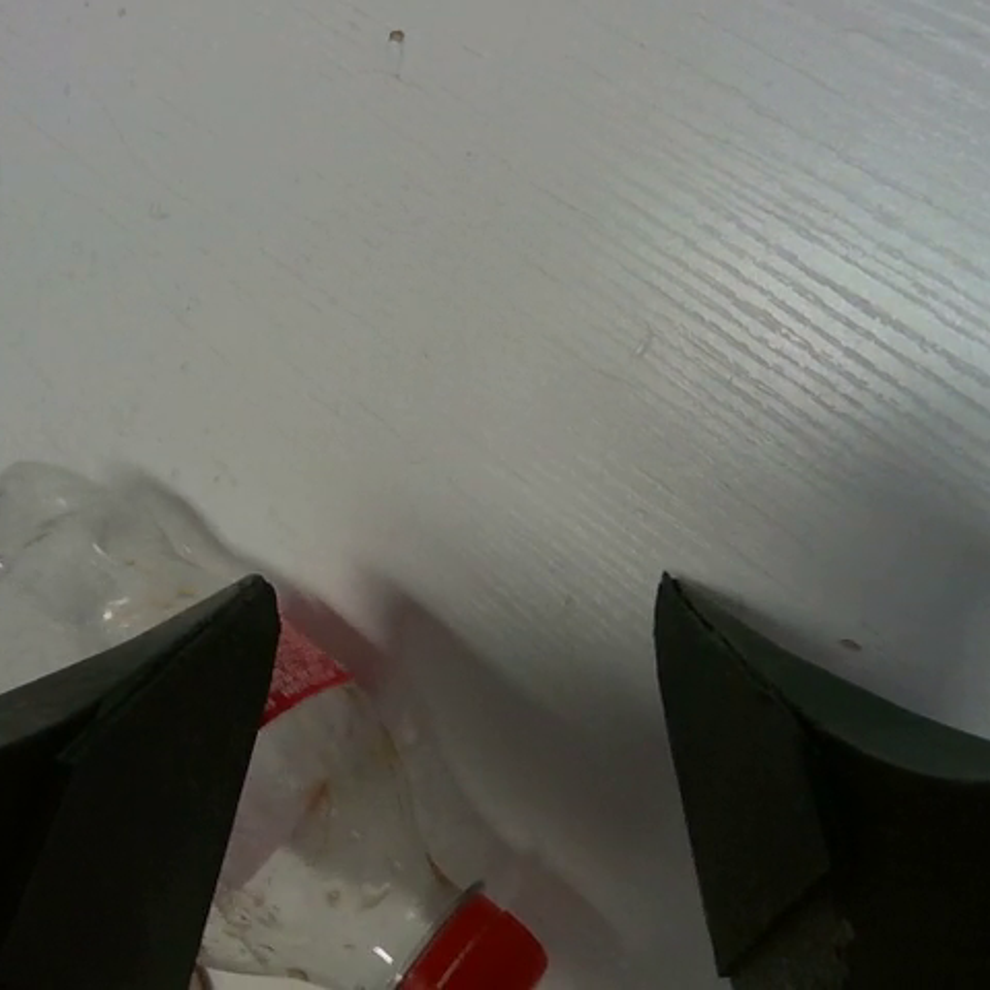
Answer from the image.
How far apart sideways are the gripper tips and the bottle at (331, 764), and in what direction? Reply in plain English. The lateral offset of the bottle at (331, 764) from the gripper fingertips is 2.9 cm to the left.
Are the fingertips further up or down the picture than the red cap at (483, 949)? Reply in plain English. The fingertips are further up in the picture.
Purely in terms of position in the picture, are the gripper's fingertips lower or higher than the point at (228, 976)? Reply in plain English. The gripper's fingertips are higher in the picture.
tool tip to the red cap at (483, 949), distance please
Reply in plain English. Measured from the fingertips, the red cap at (483, 949) is 7.2 cm away.
